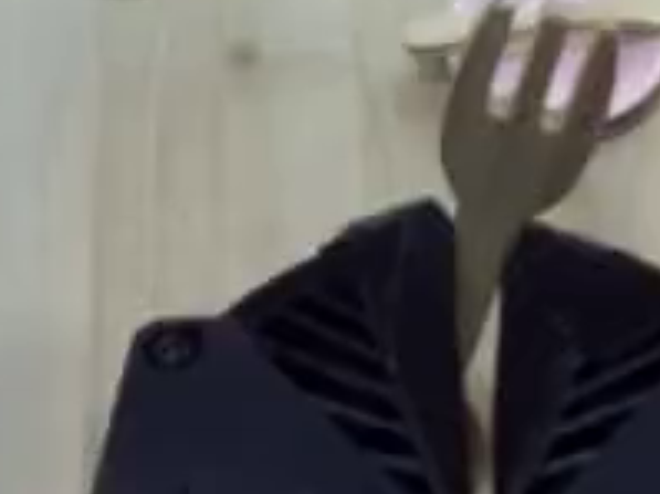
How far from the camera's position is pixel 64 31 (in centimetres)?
45.5

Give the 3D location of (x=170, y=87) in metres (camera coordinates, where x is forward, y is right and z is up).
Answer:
(0.436, -0.056, 0.057)

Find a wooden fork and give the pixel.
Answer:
[512,150]

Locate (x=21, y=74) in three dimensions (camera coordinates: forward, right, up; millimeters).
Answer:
(447, -110, 63)

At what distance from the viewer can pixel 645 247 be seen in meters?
0.383

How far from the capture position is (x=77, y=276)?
0.406 metres

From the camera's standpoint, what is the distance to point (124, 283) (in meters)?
0.402

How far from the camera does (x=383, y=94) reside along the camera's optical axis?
0.423m

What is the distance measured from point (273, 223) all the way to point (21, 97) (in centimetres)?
10.8

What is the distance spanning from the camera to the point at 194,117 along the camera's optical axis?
1.407ft

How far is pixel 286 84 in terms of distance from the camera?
16.96 inches

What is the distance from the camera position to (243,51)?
0.441 m

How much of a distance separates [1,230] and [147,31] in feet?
0.295
